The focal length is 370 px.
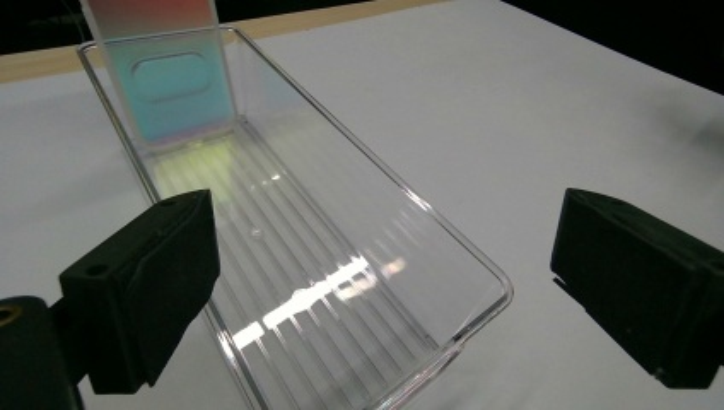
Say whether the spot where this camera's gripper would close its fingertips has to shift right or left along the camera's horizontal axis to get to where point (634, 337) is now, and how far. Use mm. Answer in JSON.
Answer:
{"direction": "right", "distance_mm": 44}

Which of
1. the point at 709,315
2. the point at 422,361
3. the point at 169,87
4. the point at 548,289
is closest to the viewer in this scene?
the point at 709,315

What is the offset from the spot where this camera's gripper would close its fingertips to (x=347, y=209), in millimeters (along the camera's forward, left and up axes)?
(144, 19, -1)

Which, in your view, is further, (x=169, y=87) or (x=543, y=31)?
(x=543, y=31)

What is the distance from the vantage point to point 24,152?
0.250 meters

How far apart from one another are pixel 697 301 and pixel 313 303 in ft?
0.556

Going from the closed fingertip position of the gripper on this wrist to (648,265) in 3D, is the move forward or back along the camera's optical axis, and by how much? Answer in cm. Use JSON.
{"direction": "back", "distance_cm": 4.3}

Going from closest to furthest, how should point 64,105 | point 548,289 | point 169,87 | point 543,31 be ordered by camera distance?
point 548,289 → point 169,87 → point 64,105 → point 543,31

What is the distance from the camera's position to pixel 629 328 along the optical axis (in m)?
0.073

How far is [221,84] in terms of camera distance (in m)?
0.273

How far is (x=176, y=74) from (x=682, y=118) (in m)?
0.530

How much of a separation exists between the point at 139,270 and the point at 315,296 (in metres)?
0.150

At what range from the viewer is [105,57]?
0.223 m

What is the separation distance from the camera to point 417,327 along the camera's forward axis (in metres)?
0.204

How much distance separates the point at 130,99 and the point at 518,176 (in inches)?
11.56

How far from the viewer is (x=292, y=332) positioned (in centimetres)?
19.2

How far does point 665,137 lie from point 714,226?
132 millimetres

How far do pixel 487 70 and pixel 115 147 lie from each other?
0.389m

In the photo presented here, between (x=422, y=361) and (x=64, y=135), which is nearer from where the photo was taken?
(x=422, y=361)

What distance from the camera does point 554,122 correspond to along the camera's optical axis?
38.0 cm

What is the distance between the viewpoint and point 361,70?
39.5 cm

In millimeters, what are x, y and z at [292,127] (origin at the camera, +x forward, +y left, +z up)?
(312, 58, 66)

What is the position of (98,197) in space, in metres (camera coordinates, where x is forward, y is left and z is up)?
(0.233, 0.167, 0.005)

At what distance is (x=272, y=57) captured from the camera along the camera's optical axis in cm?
39.0

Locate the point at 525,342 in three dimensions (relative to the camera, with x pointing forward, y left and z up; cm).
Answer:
(20.6, -9.1, -7.7)

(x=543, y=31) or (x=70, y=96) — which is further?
(x=543, y=31)

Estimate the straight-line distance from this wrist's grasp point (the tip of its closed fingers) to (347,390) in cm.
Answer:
10.9
